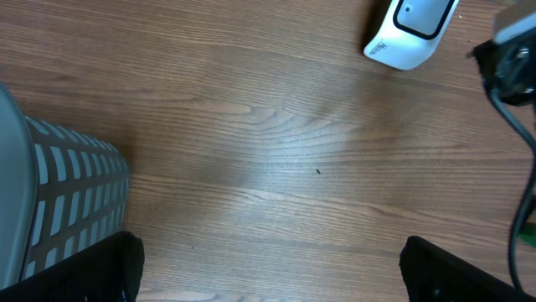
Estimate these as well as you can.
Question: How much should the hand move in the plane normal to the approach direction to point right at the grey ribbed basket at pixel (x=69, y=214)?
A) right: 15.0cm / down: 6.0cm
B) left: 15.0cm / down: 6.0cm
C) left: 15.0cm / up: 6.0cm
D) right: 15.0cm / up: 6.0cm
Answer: B

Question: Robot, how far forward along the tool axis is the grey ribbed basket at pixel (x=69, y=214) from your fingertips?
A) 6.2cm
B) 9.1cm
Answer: B

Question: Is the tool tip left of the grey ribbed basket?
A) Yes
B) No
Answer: B

